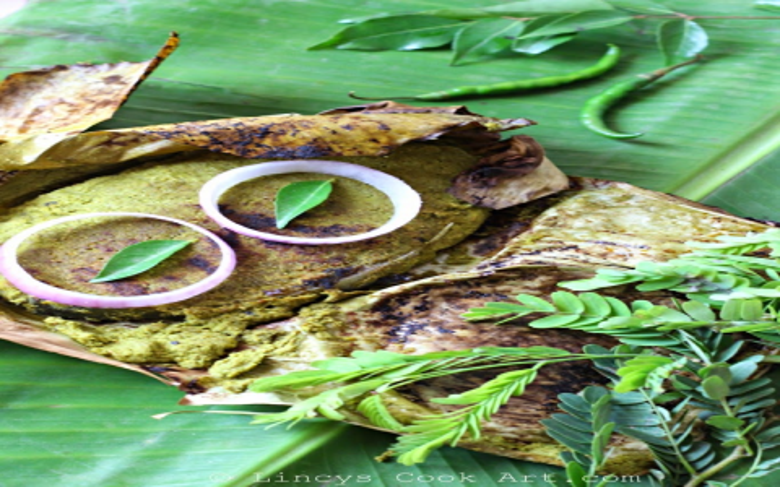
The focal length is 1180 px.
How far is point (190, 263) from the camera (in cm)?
25.0
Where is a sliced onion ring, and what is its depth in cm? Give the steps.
Location: (333, 168)
Edge pixels: (200, 193), (421, 200)
Size in the image = √((421 − 200)² + (200 − 193)²) = 221 px
Actual size ≈ 5.2 cm
Distance from the camera = focal length × actual size ÷ size in the image = 1180 × 5.2 ÷ 221 = 27.8 cm
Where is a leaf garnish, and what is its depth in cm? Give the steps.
Location: (138, 258)
Edge pixels: (90, 281), (189, 241)
Size in the image = √((189 − 90)² + (281 − 241)²) = 107 px
Actual size ≈ 2.2 cm
Distance from the camera = focal length × actual size ÷ size in the image = 1180 × 2.2 ÷ 107 = 24.3 cm
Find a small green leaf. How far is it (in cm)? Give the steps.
Location: (395, 33)
Edge pixels: (309, 47), (467, 23)
Size in the image = √((467 − 309)² + (47 − 23)²) = 160 px
Actual size ≈ 5.3 cm
Distance from the camera = focal length × actual size ÷ size in the image = 1180 × 5.3 ÷ 160 = 39.1 cm
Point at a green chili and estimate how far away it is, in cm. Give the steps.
Location: (525, 83)
Edge pixels: (353, 96), (619, 57)
Size in the image = √((619 − 353)² + (96 − 57)²) = 269 px
Actual size ≈ 8.6 cm
Distance from the camera = focal length × actual size ÷ size in the image = 1180 × 8.6 ÷ 269 = 37.7 cm
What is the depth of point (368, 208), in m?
0.27
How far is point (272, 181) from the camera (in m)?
0.28
